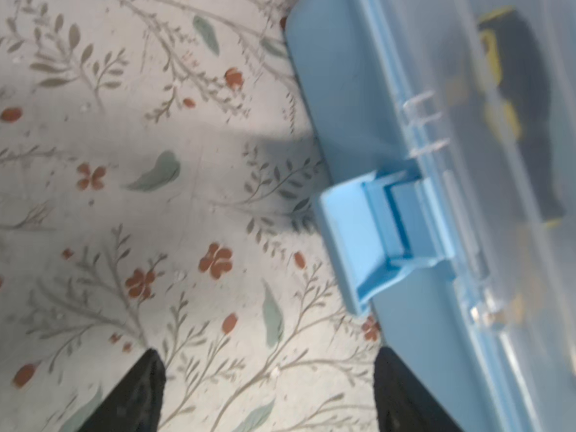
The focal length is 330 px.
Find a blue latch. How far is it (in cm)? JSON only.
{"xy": [378, 223], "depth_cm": 15.1}
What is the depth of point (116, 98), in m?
0.157
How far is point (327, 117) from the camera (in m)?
0.186
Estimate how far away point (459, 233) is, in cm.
13.0
